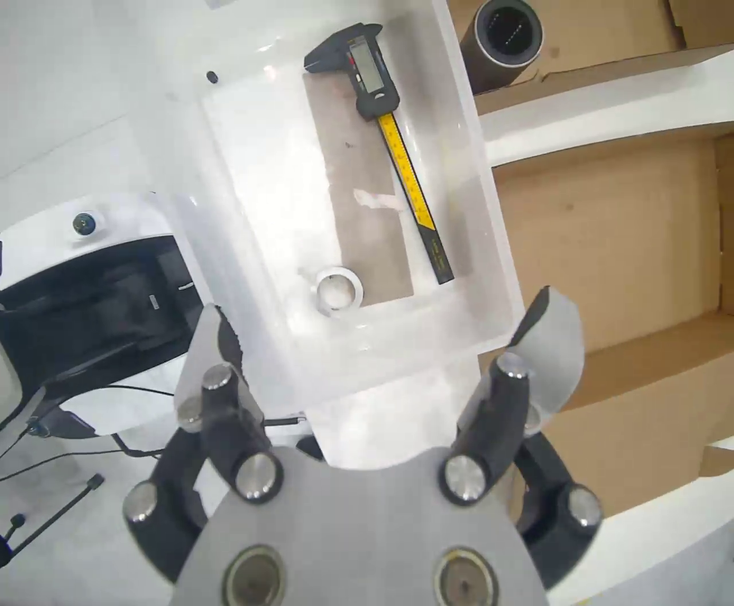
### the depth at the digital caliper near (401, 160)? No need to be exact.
Roughly 24 cm

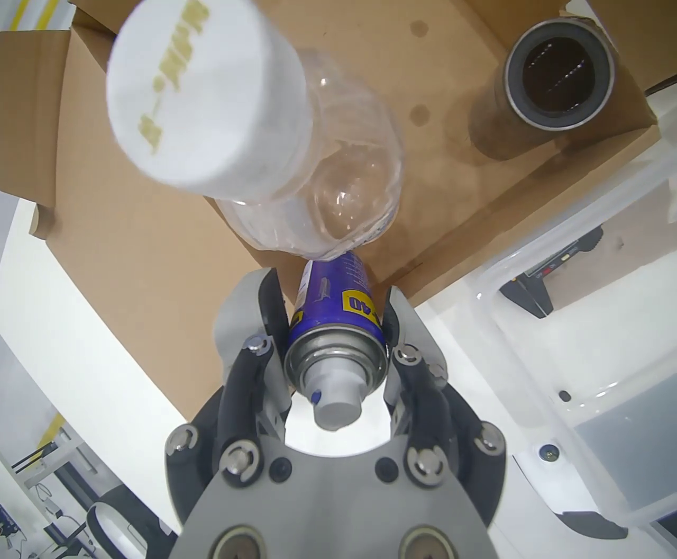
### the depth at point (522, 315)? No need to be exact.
Roughly 20 cm

